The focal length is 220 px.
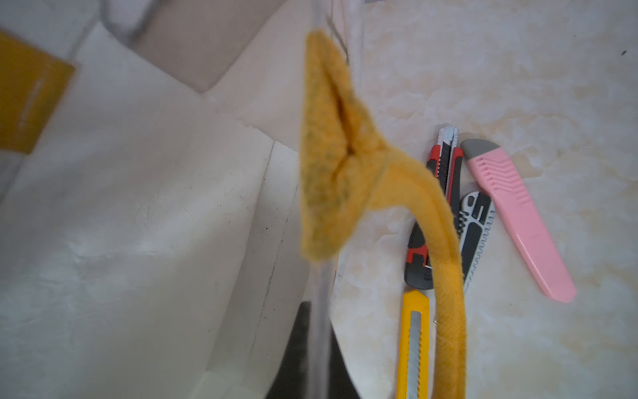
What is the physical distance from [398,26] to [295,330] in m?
0.34

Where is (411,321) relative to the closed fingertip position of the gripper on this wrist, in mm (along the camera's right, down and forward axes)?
(99, 70, 127)

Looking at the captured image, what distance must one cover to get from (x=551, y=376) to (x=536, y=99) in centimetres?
25.2

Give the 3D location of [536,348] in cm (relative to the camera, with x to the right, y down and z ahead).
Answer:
(20.8, 13.6, 20.6)

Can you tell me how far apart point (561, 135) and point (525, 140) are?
0.105 feet

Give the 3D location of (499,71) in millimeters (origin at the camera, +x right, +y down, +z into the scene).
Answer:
(213, -127, 252)

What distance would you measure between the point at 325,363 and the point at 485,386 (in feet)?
0.81

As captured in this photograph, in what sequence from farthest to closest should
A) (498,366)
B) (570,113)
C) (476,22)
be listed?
(476,22), (570,113), (498,366)

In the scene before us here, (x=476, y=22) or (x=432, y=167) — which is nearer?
(x=432, y=167)

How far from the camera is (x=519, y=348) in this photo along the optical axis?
0.21 meters

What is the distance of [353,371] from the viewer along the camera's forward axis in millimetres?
230

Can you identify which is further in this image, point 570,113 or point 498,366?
point 570,113

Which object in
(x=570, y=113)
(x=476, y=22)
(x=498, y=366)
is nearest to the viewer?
(x=498, y=366)

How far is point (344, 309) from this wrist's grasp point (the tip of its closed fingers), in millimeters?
164

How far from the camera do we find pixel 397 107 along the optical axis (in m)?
0.27

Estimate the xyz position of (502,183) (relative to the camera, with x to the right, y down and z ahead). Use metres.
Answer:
(0.189, -0.007, 0.220)

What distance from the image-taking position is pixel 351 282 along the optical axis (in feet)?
0.80

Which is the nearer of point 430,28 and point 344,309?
point 344,309

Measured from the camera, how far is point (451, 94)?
258mm

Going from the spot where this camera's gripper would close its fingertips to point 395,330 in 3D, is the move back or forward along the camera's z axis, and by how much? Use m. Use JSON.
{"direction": "forward", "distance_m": 0.134}

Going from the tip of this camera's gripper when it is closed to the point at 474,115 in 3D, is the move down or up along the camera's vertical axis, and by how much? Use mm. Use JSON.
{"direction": "up", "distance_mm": 129}

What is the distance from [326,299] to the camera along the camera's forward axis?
3.62 inches

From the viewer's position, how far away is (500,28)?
0.26 metres

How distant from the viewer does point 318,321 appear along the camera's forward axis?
81 mm

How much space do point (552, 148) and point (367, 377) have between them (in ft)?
0.95

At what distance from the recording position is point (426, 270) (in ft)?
0.72

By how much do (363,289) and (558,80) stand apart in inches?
11.63
